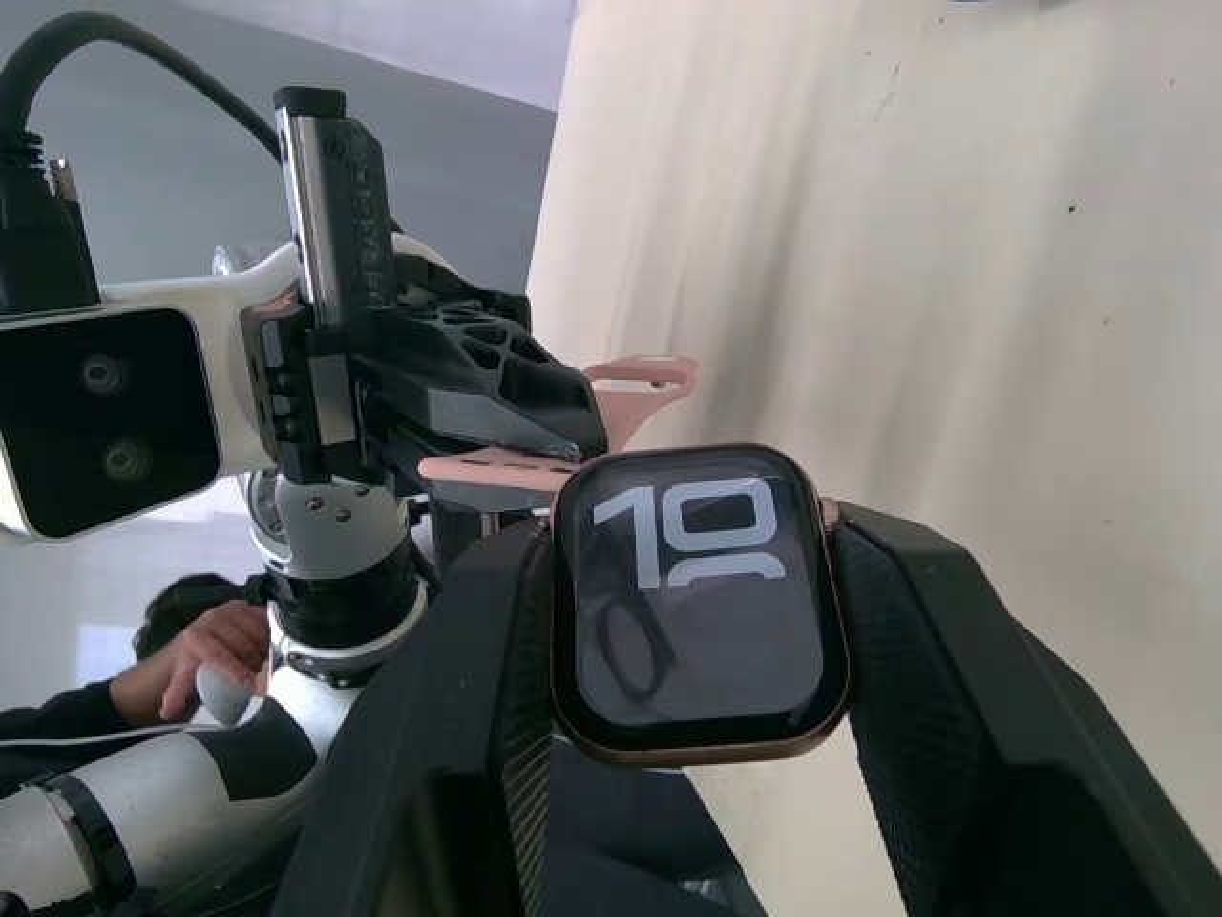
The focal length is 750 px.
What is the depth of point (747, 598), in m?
0.090
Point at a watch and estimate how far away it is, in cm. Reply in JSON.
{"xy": [701, 598], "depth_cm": 9.0}
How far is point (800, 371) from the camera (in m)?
0.247
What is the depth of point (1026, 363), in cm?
16.2
